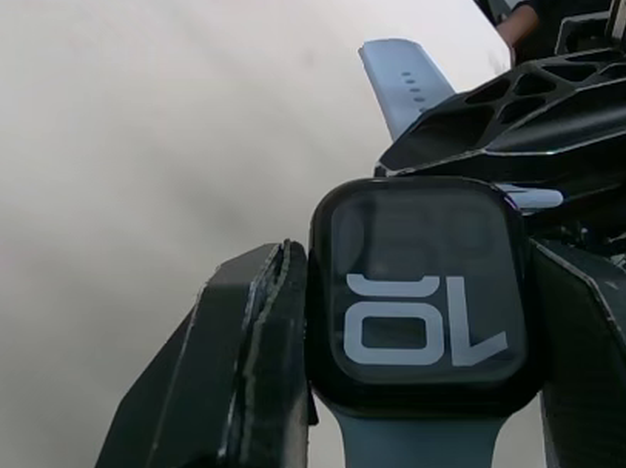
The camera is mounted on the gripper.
Input: Report the depth value at the surface at <369, 57>.
Output: 172 millimeters.
Input: Tell which is farther away: the surface at <427, 123> or the surface at <87, 191>.
Output: The surface at <87, 191>.
Input: Estimate the distance that separates the surface at <475, 203> and the surface at <87, 191>.
Output: 113 millimeters.
Input: Next, the distance between the surface at <427, 123> and the surface at <327, 211>.
Output: 26 millimeters.
Input: Find the distance between the surface at <475, 114> and the camera.
Output: 107 millimeters.
Input: How far does the surface at <327, 211> lie from the point of view of this shot?
Output: 99 millimeters.
Input: distance camera the surface at <398, 419>
Output: 84 millimeters.
Input: Report the depth value at the surface at <475, 203>.
Output: 96 millimeters.
